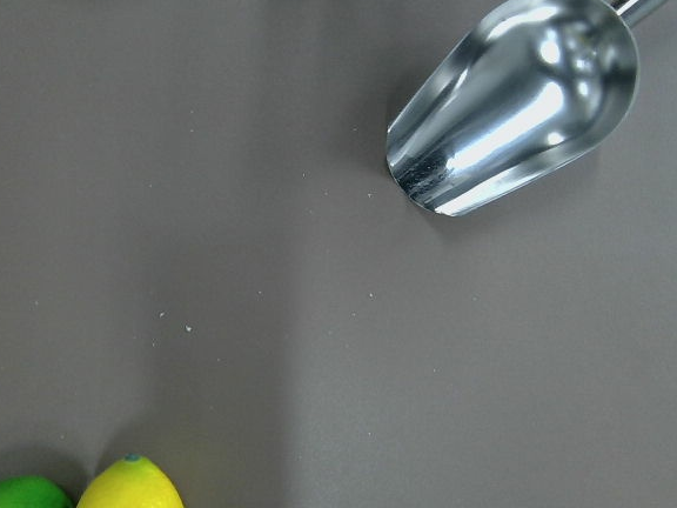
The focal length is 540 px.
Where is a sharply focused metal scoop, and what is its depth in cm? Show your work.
Pixel: (536, 85)
Endpoints: (493, 10), (611, 128)
Size in pixels = sqrt((611 - 493)^2 + (128 - 10)^2) = 167 px
Actual size ≈ 9.4 cm
Depth = focal length * actual size / size in pixels = 540 * 9.4 / 167 = 30.4 cm
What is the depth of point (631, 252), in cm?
33.8
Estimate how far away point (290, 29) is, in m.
0.349
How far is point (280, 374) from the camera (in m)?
0.347
